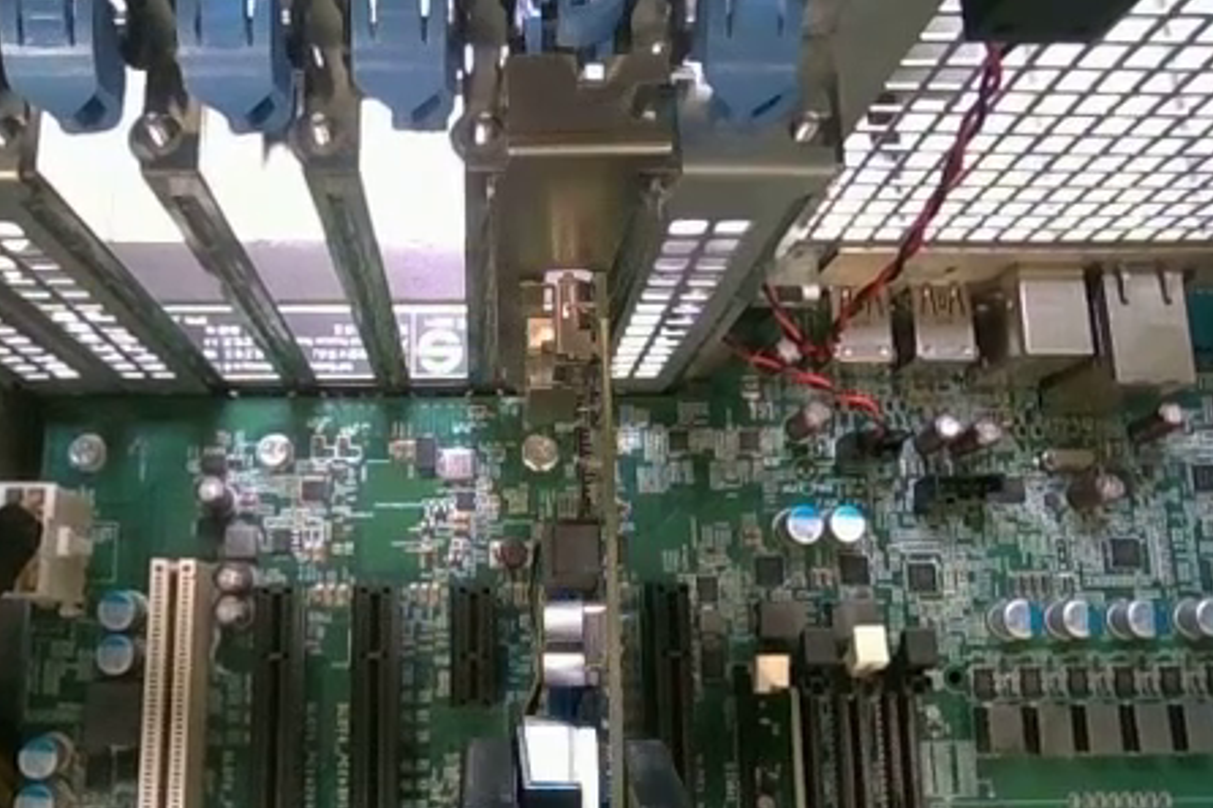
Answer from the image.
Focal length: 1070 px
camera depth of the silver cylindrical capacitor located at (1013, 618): 226 millimeters.
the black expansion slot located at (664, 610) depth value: 228 millimeters.
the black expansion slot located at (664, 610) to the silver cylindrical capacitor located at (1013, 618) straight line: 74 millimeters.
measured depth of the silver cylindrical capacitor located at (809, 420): 236 millimeters.
